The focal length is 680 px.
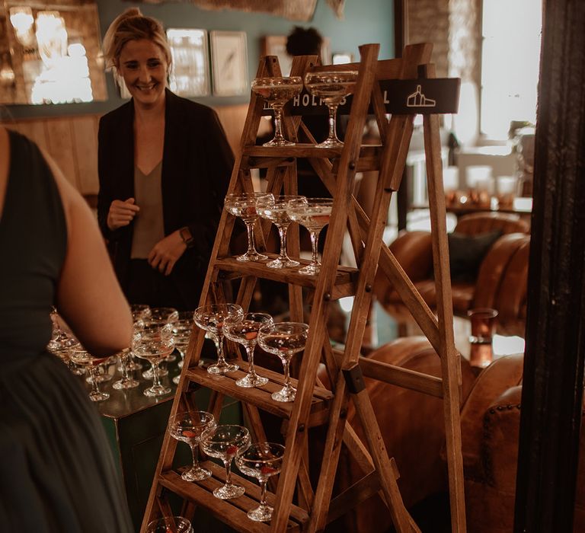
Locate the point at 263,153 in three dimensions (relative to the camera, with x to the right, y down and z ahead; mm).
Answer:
(-74, -292, 1748)

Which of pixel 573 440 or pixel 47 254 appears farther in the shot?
pixel 573 440

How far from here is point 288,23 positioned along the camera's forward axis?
636 cm

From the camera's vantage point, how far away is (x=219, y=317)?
5.90ft

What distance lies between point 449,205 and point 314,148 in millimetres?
3905

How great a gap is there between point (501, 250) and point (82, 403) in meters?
2.95

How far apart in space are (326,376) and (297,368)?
0.10 m

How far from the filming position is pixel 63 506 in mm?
1144

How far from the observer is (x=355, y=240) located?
1.68 m

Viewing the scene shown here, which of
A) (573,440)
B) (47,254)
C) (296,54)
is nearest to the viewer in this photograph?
(47,254)

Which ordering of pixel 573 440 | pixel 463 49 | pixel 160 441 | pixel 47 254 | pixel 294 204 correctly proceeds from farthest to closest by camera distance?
1. pixel 463 49
2. pixel 160 441
3. pixel 294 204
4. pixel 573 440
5. pixel 47 254

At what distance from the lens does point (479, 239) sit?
407 centimetres

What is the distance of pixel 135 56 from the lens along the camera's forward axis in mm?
2529

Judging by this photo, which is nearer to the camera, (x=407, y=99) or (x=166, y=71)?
(x=407, y=99)

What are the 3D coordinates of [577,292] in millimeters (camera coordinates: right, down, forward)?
(562, 52, 1335)

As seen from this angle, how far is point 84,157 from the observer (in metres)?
4.25

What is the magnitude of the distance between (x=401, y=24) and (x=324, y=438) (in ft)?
6.46

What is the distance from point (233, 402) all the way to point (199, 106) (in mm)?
1189

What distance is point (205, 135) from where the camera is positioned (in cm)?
267

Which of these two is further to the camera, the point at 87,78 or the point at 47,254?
the point at 87,78

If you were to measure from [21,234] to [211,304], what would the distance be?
0.82m

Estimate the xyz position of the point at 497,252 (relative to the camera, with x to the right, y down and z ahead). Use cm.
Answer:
(112, -8, 371)

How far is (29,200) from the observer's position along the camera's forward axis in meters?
1.06
